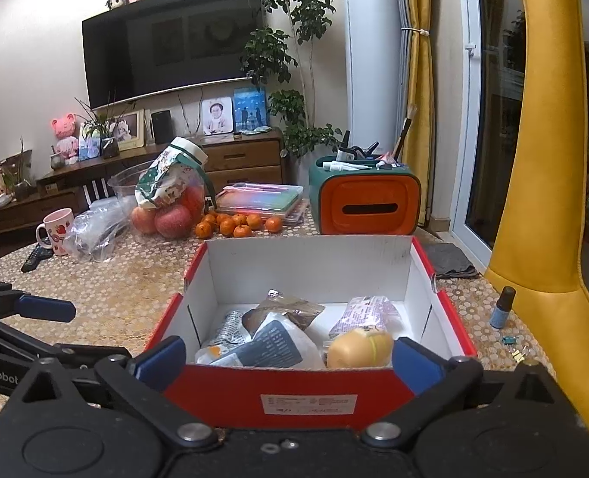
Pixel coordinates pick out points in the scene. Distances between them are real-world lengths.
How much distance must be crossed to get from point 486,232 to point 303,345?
1.528m

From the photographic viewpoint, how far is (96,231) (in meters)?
0.601

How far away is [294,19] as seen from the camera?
148.0 cm

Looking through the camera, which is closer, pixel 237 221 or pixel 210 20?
pixel 237 221

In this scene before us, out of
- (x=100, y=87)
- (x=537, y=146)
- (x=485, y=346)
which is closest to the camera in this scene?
(x=485, y=346)

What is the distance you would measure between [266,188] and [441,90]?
121.0cm

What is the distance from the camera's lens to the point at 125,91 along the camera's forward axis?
1.718 metres

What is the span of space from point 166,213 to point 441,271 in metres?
0.540

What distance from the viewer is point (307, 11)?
55.99 inches

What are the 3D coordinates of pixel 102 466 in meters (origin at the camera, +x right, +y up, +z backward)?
(-0.033, -0.038, -0.037)

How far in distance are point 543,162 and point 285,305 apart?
1.447 feet

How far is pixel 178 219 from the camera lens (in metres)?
0.636

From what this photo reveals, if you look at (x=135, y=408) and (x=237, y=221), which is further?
(x=237, y=221)

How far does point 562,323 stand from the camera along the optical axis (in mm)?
356

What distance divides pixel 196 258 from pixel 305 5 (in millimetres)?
1665

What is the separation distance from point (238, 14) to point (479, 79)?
4.489 ft

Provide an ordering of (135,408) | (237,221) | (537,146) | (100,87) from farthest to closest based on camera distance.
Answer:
(100,87) → (237,221) → (537,146) → (135,408)

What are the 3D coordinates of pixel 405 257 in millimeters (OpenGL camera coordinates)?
(145, -22, -404)

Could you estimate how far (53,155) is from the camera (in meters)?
1.719

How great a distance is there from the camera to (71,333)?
0.399 meters

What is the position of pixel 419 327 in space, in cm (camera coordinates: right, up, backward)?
(15.0, -10.4, -35.4)

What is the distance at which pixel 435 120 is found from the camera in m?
1.476

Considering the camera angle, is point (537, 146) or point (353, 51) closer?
point (537, 146)
